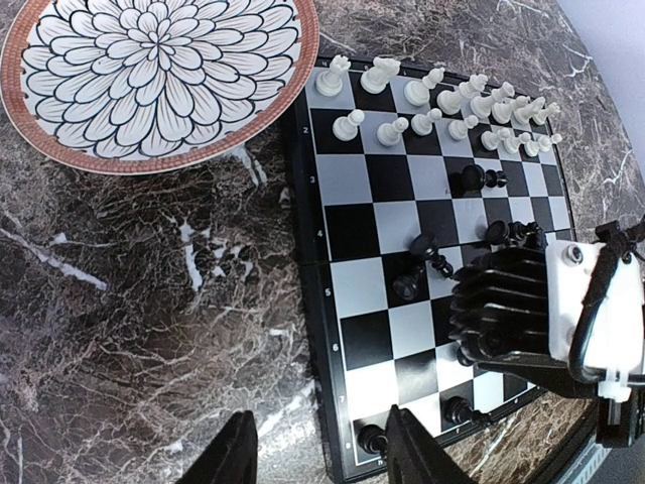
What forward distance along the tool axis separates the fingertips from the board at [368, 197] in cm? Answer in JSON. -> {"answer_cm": 13.8}
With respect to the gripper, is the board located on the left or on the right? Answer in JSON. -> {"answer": "right"}
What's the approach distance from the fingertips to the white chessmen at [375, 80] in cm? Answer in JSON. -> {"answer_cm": 17.3}
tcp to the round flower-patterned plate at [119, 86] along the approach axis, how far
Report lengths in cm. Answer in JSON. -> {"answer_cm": 13.8}
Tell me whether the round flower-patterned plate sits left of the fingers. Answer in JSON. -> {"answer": true}
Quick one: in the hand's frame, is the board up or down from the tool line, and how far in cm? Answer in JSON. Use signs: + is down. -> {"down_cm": -2.8}
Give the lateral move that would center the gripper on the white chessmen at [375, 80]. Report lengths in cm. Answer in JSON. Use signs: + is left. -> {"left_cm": -3.7}
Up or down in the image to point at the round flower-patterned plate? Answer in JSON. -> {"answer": "up"}
